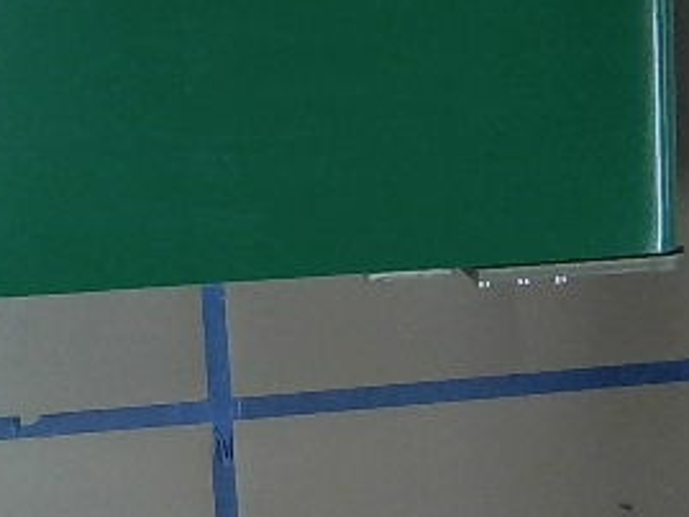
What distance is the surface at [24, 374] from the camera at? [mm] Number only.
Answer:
510
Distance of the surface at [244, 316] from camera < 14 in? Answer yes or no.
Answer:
No.
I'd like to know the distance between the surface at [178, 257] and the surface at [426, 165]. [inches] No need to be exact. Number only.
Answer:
4
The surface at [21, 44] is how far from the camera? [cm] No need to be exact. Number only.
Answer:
41
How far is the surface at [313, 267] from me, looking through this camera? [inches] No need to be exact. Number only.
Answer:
17
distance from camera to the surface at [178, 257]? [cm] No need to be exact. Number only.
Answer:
43
